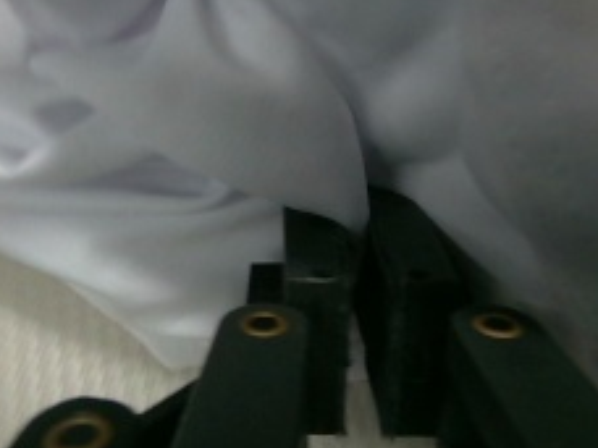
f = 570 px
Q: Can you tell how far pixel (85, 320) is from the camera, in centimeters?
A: 10.6
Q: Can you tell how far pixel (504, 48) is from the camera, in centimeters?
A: 7.1
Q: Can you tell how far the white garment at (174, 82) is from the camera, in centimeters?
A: 8.6
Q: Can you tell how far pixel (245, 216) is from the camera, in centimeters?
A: 9.7
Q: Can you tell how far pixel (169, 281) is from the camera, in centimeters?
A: 9.8
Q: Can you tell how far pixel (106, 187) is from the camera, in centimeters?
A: 9.8
